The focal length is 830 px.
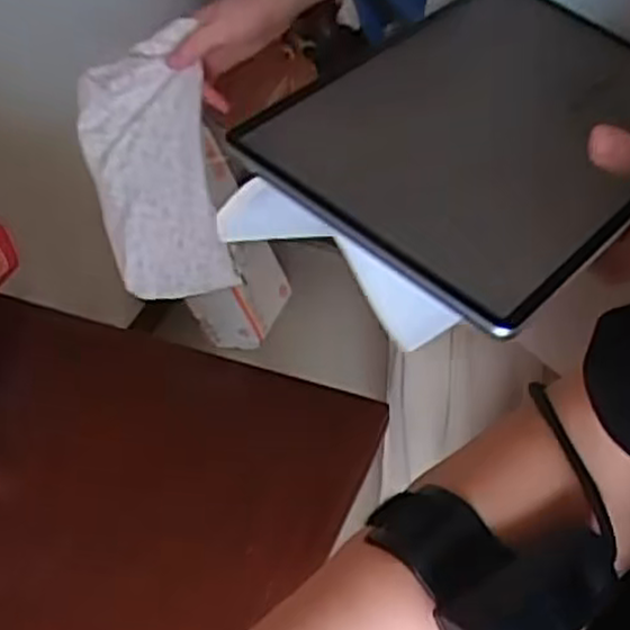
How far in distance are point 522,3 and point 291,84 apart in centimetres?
108.4

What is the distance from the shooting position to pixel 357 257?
39.4cm

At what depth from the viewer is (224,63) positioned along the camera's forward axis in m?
0.746

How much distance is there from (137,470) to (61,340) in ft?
0.471

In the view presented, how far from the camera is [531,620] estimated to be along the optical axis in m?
0.273

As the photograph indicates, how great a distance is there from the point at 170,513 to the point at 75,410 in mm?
124

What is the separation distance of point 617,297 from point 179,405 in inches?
16.04

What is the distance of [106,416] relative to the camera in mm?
729

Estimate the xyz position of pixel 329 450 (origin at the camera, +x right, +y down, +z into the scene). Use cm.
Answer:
(1.2, 11.9, 70.6)

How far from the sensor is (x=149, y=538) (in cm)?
69.8

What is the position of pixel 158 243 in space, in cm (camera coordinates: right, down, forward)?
(-13.0, -5.4, 71.5)

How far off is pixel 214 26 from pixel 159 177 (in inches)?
4.62

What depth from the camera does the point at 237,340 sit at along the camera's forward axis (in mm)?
1739

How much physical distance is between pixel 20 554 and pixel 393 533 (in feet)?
1.500

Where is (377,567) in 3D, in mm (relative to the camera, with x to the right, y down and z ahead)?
(24, 97, 304)

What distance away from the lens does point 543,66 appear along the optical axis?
18.29 inches

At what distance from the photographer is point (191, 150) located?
0.707 meters

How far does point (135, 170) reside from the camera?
0.691 metres
